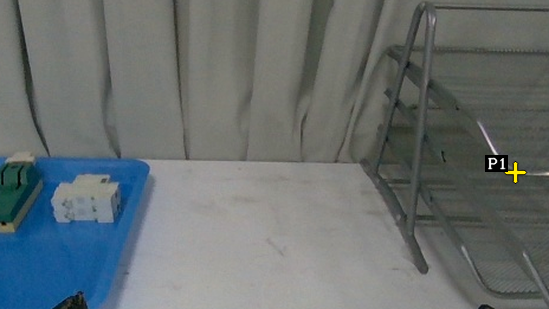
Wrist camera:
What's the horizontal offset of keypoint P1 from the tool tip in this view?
9.2 inches right
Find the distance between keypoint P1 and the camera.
15.7 inches
